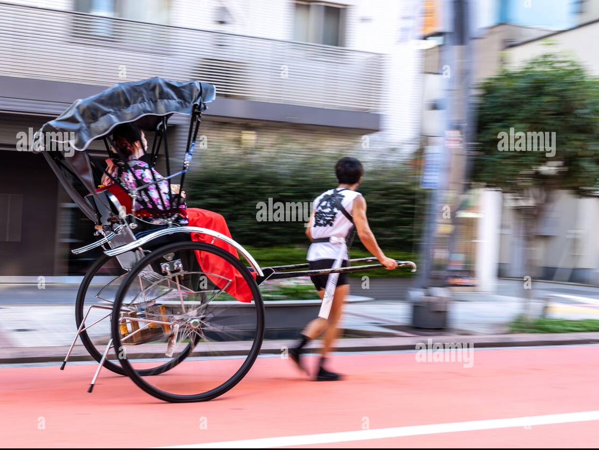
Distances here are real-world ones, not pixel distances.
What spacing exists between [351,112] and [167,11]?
4.44 metres

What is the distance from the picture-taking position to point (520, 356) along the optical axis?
25.6ft

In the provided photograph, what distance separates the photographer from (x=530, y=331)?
9.39 meters

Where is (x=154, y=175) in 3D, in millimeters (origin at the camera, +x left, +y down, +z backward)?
(1069, -363, -5080)

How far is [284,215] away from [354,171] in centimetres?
624

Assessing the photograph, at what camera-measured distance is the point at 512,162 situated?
9.27 meters

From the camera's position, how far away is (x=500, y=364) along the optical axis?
23.7ft

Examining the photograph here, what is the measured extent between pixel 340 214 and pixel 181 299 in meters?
1.50

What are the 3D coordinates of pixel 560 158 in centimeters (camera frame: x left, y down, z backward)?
(-347, -89, -932)

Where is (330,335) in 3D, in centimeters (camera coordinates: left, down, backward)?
(-26, 94, -592)

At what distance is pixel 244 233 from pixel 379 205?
2676 millimetres

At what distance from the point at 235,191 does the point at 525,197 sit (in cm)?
470

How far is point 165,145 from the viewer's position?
573 cm

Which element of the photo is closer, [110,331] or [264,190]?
[110,331]

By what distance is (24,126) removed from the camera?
13.0m

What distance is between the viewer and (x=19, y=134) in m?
12.7

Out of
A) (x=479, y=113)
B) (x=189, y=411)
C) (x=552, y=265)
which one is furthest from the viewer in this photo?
(x=552, y=265)

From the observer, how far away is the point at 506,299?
1470 centimetres

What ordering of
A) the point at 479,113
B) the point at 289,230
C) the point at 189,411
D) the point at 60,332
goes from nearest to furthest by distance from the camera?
the point at 189,411
the point at 60,332
the point at 479,113
the point at 289,230

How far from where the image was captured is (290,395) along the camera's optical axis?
540 cm

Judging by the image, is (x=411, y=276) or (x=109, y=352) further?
(x=411, y=276)

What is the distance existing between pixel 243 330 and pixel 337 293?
961 millimetres

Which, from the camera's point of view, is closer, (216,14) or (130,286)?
(130,286)
